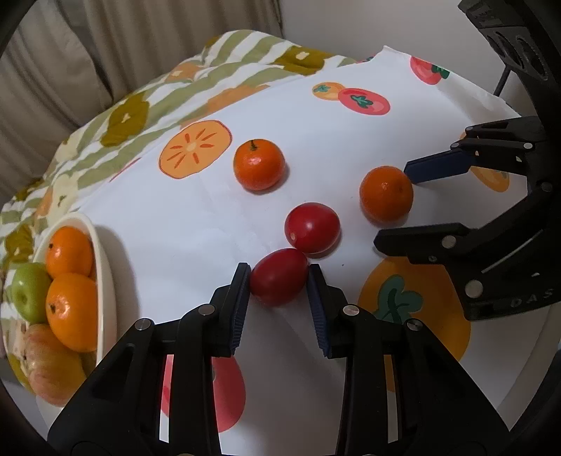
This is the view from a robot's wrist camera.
**Question:** Using depth, how far is the spot at pixel (319,312) from the spot at pixel (273,38)?
Options: 657 mm | 1501 mm | 435 mm | 993 mm
**Answer:** 993 mm

**Question:** Any idea how far the spot at pixel (301,37) is from the spot at pixel (282,184)?
Options: 1212 mm | 521 mm | 794 mm | 1850 mm
**Answer:** 1212 mm

**Question:** Give the depth of the spot at pixel (282,184) relative to the camera.
Options: 163 mm | 57 mm | 97 mm
**Answer:** 163 mm

**Question:** Between the spot at pixel (257,236) and the spot at pixel (156,336), what's the distance?
Options: 853 mm | 195 mm | 408 mm | 93 mm
**Answer:** 93 mm

**Question:** Looking at this photo, what's the depth of the spot at pixel (301,37)?
Options: 260 mm | 1655 mm | 481 mm | 893 mm
**Answer:** 893 mm

